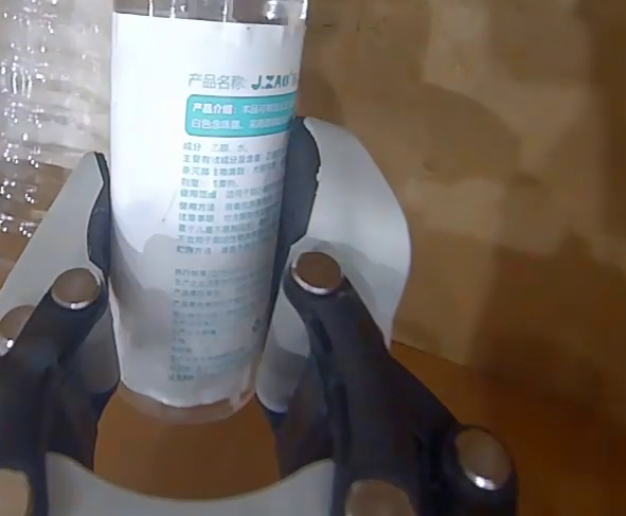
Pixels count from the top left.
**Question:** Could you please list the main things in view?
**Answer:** Labelled bottle, gripper, clear plastic, brown surface

**Question:** Which one is closer to the lens, pixel x=609, y=288 or pixel x=175, y=138, in this image?
**Answer:** Pixel x=175, y=138

**Question:** How far apart are the point at x=210, y=122 and pixel x=175, y=138 in real space, point to point (millimetres)?
**Answer:** 7 millimetres

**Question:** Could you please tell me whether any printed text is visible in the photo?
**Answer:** Yes, there is printed text.

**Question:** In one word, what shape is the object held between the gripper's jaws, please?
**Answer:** Cylindrical

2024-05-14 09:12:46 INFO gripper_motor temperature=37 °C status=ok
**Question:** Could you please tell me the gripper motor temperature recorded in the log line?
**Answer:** The recorded gripper motor temperature is 37 °C.

**Question:** Answer this for the image: the point at x=210, y=122 closer to the camera than pixel x=587, y=470? Yes or no?
**Answer:** Yes

